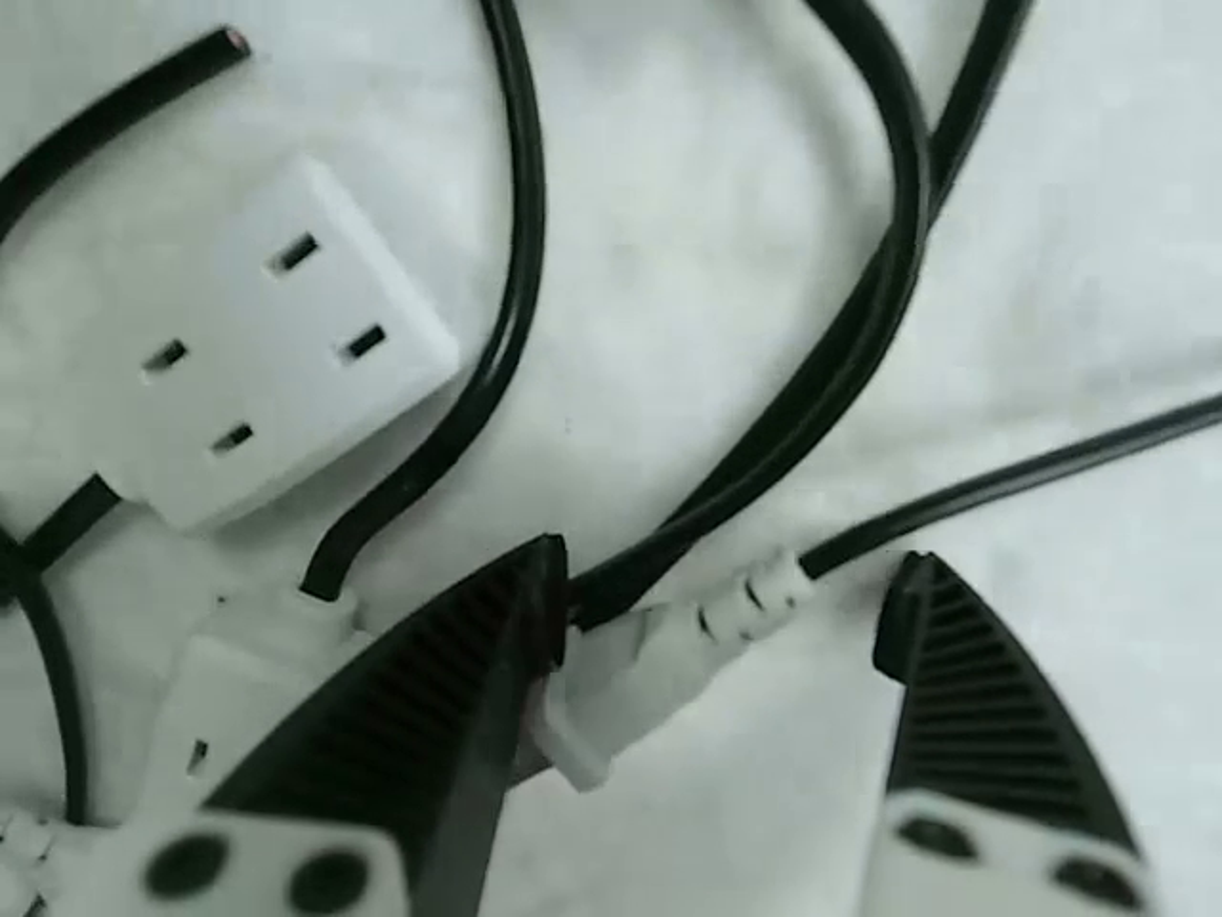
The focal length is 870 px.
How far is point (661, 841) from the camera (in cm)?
14.6
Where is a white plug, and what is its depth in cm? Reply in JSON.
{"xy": [298, 339], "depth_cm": 10.3}
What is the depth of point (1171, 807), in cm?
13.1
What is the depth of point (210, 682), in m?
0.121
